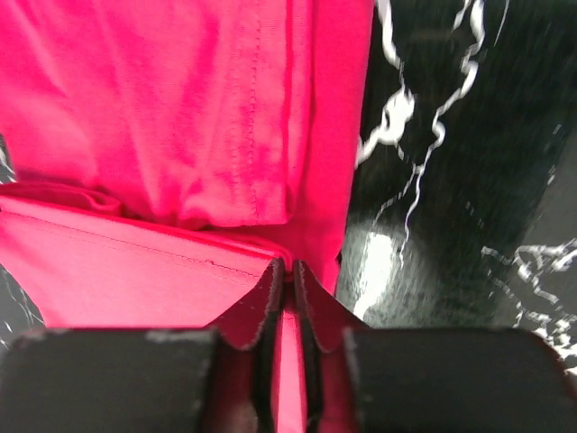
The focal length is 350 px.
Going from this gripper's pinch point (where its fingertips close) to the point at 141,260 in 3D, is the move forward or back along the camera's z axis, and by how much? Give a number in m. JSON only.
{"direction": "forward", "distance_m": 0.025}

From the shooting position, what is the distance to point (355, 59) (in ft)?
0.443

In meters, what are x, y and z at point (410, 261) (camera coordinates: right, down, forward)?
(0.056, 0.019, 0.167)

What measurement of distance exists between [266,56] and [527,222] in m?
0.124

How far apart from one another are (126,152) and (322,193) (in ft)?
0.331

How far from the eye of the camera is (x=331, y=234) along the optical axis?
0.525ft

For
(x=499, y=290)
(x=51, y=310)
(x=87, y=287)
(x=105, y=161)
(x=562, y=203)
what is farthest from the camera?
(x=51, y=310)

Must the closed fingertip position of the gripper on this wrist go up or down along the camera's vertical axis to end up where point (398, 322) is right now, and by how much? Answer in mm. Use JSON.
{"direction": "down", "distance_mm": 33}

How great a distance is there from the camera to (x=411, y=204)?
156 millimetres

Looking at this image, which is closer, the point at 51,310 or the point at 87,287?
the point at 87,287

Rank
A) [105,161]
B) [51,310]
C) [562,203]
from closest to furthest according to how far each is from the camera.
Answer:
[562,203] < [105,161] < [51,310]

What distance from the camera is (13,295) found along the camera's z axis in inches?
11.40

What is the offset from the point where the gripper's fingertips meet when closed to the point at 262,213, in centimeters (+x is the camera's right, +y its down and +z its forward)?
(-1.1, -2.2, 0.4)

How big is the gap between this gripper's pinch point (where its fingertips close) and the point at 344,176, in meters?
0.045

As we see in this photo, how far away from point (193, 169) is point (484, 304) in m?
0.149

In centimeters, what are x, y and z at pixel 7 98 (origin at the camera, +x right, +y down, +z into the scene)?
(-15.2, -6.5, 18.6)

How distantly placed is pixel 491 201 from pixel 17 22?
239 mm

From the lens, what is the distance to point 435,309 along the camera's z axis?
0.173 m

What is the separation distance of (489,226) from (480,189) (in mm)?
17

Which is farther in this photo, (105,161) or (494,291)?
(105,161)

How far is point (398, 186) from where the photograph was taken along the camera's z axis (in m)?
0.155

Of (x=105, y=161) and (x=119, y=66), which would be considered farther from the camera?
(x=105, y=161)

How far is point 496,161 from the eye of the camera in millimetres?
139

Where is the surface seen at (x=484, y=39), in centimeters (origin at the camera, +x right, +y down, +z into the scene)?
(6.9, -6.5, 12.5)

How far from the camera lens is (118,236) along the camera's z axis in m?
0.171

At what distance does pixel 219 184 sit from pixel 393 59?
8.8cm

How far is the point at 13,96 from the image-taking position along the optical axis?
18.4 centimetres
